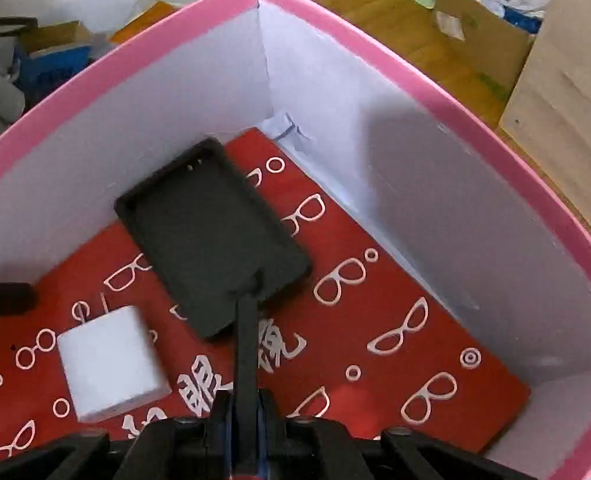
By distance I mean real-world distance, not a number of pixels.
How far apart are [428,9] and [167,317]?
1510 mm

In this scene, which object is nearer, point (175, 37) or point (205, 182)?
point (175, 37)

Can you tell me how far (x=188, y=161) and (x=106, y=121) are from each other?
5.3cm

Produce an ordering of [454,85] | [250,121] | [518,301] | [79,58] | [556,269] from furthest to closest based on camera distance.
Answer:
[454,85]
[79,58]
[250,121]
[518,301]
[556,269]

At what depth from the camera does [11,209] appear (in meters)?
0.17

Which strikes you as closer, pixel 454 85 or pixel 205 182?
pixel 205 182

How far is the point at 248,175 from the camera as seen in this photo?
0.23 m

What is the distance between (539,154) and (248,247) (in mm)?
1132

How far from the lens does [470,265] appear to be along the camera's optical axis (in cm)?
17.4

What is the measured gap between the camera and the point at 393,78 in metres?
0.15

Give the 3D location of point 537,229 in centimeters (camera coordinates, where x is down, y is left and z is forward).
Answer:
(-0.6, -8.3, 13.2)

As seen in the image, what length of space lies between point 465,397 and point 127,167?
0.643 ft

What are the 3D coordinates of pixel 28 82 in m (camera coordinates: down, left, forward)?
(-0.407, 0.618, 0.851)

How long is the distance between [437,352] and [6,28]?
1.14m

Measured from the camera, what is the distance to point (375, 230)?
8.66 inches

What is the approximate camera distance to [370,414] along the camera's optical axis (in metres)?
0.18

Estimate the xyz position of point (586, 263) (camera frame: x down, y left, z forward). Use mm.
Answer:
(4, -96, 119)

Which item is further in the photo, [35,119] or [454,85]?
[454,85]

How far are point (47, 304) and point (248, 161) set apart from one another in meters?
0.14

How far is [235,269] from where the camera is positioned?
198mm

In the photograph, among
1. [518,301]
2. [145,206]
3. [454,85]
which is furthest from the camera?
[454,85]

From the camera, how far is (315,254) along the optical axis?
21.0 cm

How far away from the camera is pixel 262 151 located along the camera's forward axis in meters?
0.24
